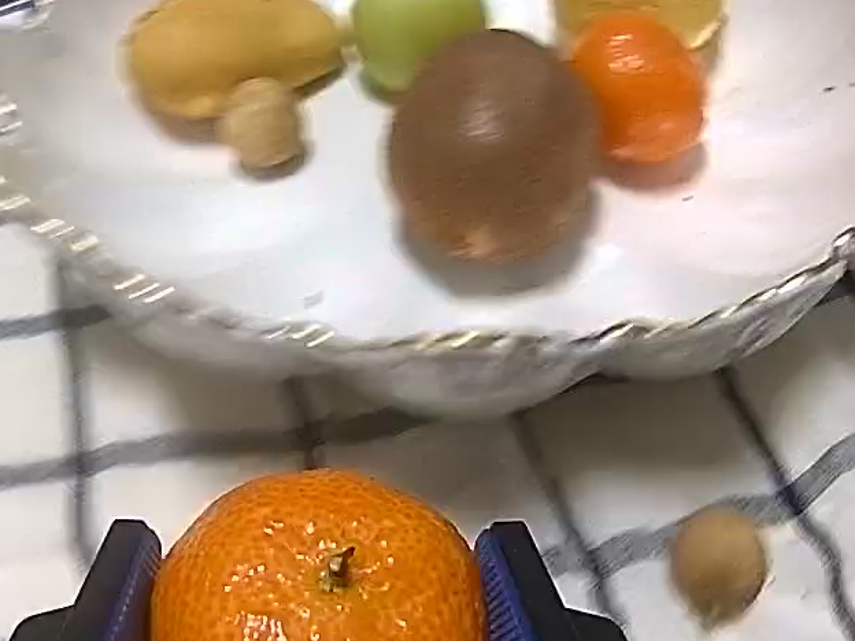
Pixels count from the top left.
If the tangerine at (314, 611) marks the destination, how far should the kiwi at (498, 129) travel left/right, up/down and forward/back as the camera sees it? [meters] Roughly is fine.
0.04 m to the left, then 0.08 m down, then 0.10 m back.
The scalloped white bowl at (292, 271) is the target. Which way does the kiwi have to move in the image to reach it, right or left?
Left.
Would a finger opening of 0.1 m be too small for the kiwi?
No.
